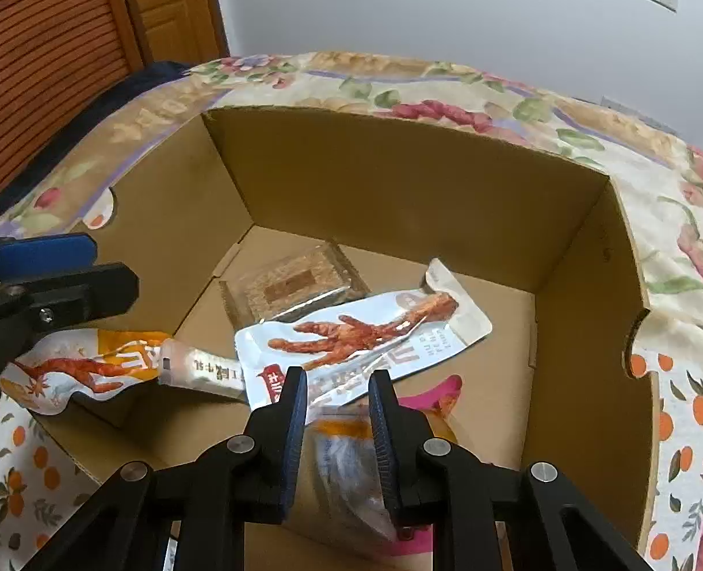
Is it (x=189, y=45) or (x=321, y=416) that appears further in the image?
(x=189, y=45)

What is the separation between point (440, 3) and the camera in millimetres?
1065

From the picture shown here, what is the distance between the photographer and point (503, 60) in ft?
3.820

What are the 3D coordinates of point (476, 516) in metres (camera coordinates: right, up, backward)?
(0.024, -0.044, -0.054)

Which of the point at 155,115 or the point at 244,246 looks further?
the point at 155,115

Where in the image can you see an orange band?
(344,429)

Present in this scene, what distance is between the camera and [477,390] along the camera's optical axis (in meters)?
0.224

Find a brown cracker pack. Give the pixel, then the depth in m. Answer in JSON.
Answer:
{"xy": [287, 285], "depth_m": 0.262}

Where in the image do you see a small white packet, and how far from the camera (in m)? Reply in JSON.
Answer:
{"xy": [202, 366], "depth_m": 0.197}

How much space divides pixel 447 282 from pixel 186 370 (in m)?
0.190

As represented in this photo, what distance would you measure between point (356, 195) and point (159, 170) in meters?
0.150

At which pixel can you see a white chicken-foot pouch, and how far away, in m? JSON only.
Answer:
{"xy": [362, 338], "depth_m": 0.234}

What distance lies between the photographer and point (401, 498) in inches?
2.59

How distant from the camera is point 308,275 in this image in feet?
0.872

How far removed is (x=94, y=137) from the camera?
0.456m

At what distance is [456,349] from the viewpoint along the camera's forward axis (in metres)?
0.235

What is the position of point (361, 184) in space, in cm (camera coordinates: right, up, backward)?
(0.8, 7.5, -25.6)

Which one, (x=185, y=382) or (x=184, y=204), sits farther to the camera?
(x=184, y=204)

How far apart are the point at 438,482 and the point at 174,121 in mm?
676

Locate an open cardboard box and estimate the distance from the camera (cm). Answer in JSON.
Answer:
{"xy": [403, 182], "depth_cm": 24.2}

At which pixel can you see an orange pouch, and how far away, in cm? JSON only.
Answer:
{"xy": [76, 366], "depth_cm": 14.1}

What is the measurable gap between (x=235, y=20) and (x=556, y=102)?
64.02 inches

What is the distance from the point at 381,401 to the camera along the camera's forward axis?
0.098 m
